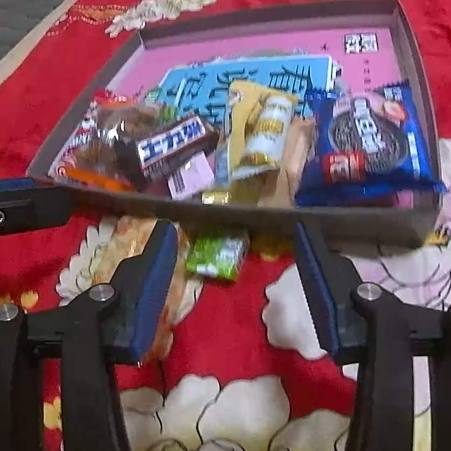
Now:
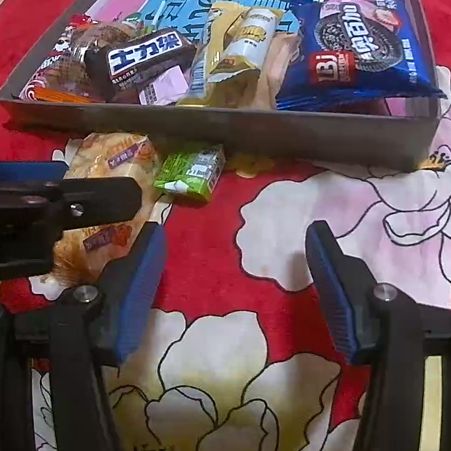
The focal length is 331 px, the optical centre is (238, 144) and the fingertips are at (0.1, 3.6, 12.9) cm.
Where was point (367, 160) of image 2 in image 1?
[377, 239]
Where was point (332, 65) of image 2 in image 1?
[345, 167]
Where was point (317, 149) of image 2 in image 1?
[332, 234]
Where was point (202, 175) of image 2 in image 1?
[230, 260]
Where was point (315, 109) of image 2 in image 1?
[331, 205]
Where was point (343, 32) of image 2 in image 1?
[354, 131]
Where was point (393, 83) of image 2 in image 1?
[399, 180]
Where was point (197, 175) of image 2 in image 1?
[226, 259]
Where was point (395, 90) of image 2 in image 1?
[401, 185]
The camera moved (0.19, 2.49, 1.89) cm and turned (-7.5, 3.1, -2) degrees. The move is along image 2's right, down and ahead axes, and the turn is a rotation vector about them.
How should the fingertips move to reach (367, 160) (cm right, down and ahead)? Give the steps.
In image 1: (377, 239)
Lens distortion: too large to triangulate
Depth ≈ 15.0 cm
Right of the camera ≈ 6.2 cm
Down from the camera ≈ 0.8 cm
From the fingertips = (right, down, depth) - fingertips = (6.2, 0.8, 15.0) - (0.1, 3.6, 12.9) = (6.1, -2.8, 2.1) cm
Between the fingers? no
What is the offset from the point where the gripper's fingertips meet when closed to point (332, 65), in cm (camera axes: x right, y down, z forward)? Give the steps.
In image 1: (345, 167)
Lens distortion: too large to triangulate
Depth ≈ 12.8 cm
Right of the camera ≈ 3.8 cm
Down from the camera ≈ -3.2 cm
From the fingertips = (right, down, depth) - fingertips = (3.8, -3.2, 12.8) - (0.1, 3.6, 12.9) = (3.7, -6.8, -0.1) cm
Between the fingers? no
